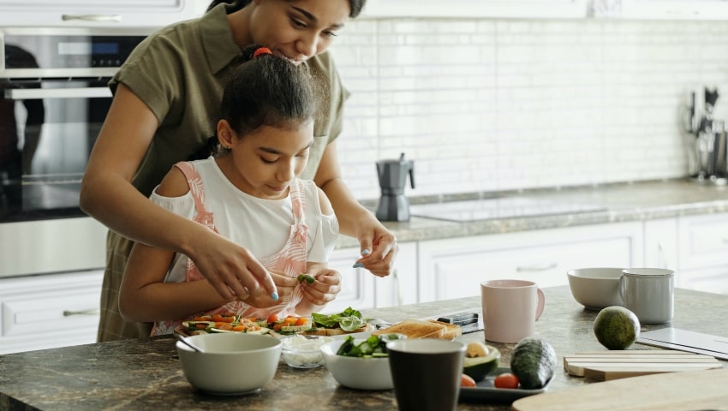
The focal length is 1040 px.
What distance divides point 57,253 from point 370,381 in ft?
6.52

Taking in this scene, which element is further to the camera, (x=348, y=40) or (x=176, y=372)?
(x=348, y=40)

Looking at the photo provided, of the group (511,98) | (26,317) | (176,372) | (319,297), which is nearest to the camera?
(176,372)

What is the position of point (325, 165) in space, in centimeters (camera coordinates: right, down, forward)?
(-9, -10, 249)

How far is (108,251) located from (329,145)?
0.57 metres

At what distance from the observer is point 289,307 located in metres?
2.11

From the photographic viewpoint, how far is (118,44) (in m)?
3.34

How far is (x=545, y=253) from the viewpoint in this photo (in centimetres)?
385

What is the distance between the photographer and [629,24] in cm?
491

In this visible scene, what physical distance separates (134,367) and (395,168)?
219cm

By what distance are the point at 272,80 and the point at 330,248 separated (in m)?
0.42

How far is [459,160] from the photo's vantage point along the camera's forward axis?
4.52m

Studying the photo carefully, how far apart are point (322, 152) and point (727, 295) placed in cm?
100

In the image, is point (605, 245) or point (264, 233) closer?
point (264, 233)

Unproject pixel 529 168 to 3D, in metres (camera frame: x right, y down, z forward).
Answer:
(0.76, -0.17, 4.72)

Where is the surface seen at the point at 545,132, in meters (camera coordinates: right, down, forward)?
(0.83, -0.33, 4.73)

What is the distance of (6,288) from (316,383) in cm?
186

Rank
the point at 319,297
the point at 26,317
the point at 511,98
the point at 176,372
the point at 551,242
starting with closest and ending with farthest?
1. the point at 176,372
2. the point at 319,297
3. the point at 26,317
4. the point at 551,242
5. the point at 511,98

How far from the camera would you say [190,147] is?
222 cm

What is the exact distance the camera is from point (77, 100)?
10.9ft

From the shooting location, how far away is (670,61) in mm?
5098

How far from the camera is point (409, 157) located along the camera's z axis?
438cm

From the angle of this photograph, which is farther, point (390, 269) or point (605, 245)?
point (605, 245)
